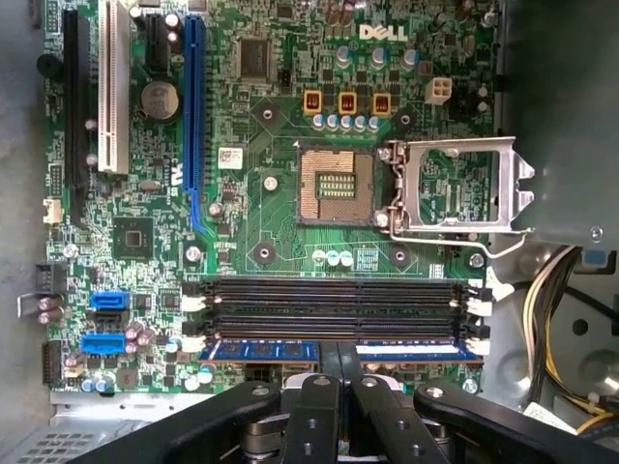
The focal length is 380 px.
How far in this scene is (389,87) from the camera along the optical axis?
0.682ft

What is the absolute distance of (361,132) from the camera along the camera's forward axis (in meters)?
0.208

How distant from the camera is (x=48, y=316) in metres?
0.200

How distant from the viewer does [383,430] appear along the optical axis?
0.297 ft

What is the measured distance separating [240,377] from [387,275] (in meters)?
0.099

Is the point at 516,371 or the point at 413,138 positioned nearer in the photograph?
the point at 413,138

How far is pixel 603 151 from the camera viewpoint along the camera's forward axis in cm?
14.5

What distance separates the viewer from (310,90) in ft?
0.655

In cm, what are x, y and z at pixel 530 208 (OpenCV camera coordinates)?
(10.9, -1.4, 18.8)

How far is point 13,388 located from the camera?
7.53 inches

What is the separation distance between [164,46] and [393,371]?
8.36 inches

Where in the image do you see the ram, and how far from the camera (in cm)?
[262,348], 19.6 cm

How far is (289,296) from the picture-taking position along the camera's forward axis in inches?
8.16

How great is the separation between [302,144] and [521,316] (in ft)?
0.541

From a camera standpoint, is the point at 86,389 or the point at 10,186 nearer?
the point at 10,186

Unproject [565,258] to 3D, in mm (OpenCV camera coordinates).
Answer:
(137, 12, 203)

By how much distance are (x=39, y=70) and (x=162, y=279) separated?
12.5 cm
